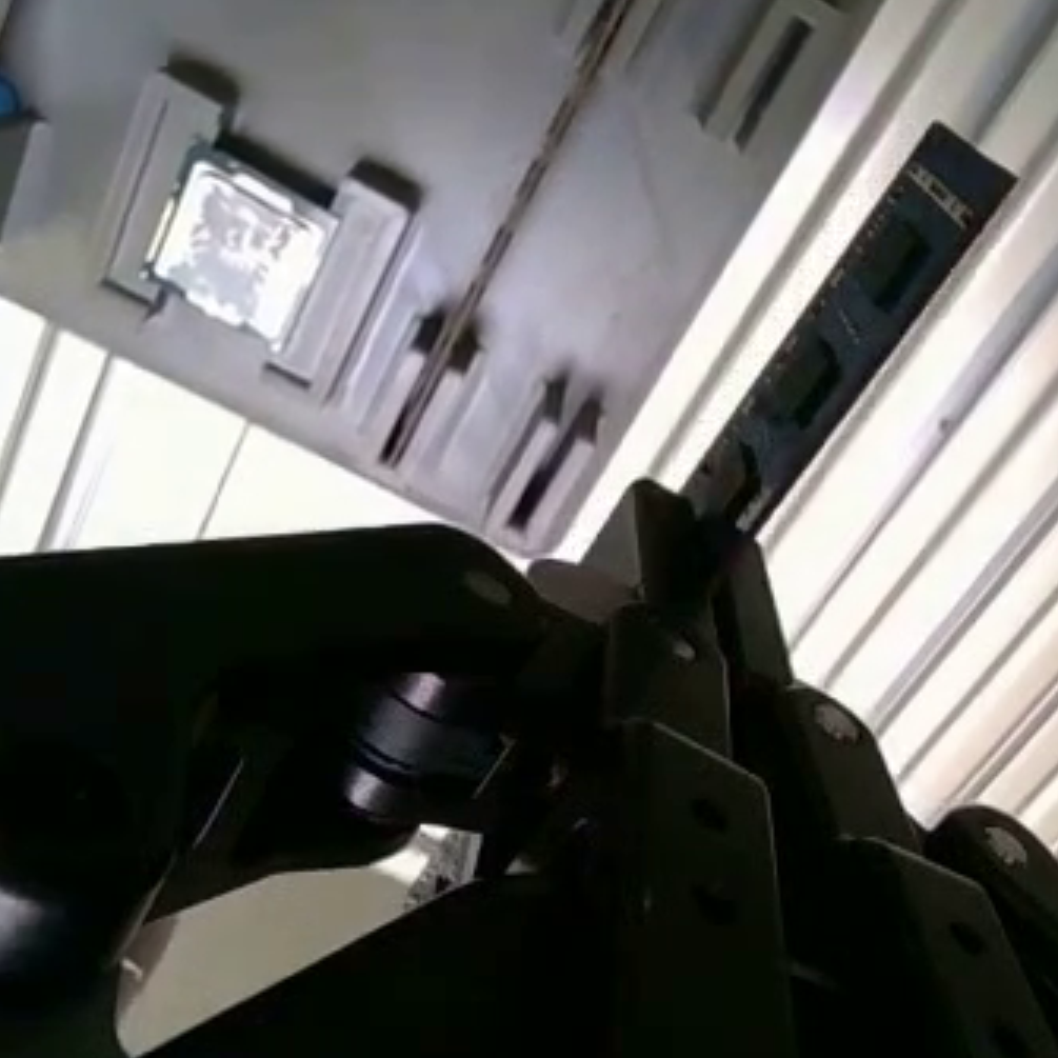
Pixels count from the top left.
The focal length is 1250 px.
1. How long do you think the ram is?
~4.9 cm
